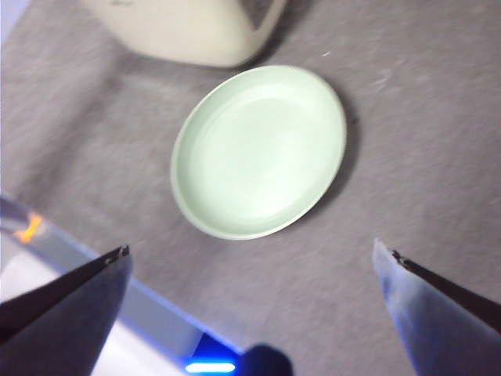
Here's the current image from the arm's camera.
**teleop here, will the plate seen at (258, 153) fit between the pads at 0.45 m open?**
Yes

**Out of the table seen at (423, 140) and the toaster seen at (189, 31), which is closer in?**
table

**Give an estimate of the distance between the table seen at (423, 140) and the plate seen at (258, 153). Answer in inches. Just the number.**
6.5

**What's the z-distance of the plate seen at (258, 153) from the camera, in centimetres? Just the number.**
39.3

